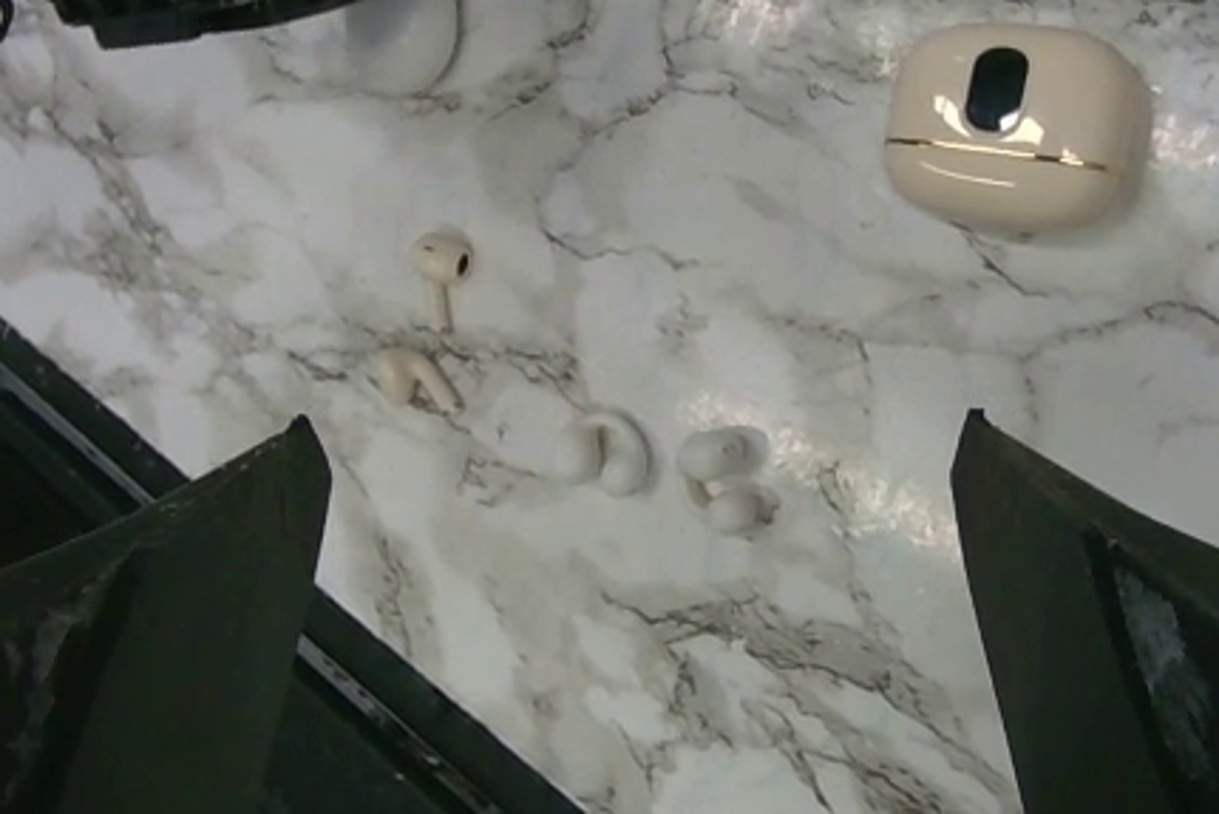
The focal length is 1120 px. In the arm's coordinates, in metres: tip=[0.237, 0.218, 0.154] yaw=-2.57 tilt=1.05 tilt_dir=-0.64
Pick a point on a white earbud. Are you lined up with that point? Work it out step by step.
White earbud: pixel (602, 446)
Spot straight below the gripper: (962, 420)
Offset right in the picture ≈ -0.105 m
Offset up in the picture ≈ -0.008 m
Picture right, in the arm's axes = (cos(yaw), sin(yaw)) = (cos(-2.57), sin(-2.57)) = (-0.841, -0.541)
Picture up, in the arm's axes = (-sin(yaw), cos(yaw)) = (0.541, -0.841)
Move = offset right × picture right + offset up × picture up = -0.105 × (-0.841, -0.541) + (-0.008) × (0.541, -0.841) = (0.084, 0.064) m
New position = tip + move = (0.237, 0.218) + (0.084, 0.064) = (0.321, 0.282) m
Distance to move = √(0.084² + 0.064²) = 0.106 m
Lined up (within 0.02 m)? 0.106 ≥ 0.02, so no
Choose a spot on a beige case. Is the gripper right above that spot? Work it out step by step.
Beige case: pixel (1061, 157)
Spot straight below the gripper: (962, 420)
Offset right in the picture ≈ 0.031 m
Offset up in the picture ≈ 0.056 m
Picture right, in the arm's axes = (cos(yaw), sin(yaw)) = (cos(-2.57), sin(-2.57)) = (-0.841, -0.541)
Picture up, in the arm's axes = (-sin(yaw), cos(yaw)) = (0.541, -0.841)
Move = offset right × picture right + offset up × picture up = 0.031 × (-0.841, -0.541) + 0.056 × (0.541, -0.841) = (0.004, -0.064) m
New position = tip + move = (0.237, 0.218) + (0.004, -0.064) = (0.241, 0.154) m
Distance to move = √(0.004² + (-0.064)²) = 0.064 m
Lined up (within 0.02 m)? 0.064 ≥ 0.02, so no
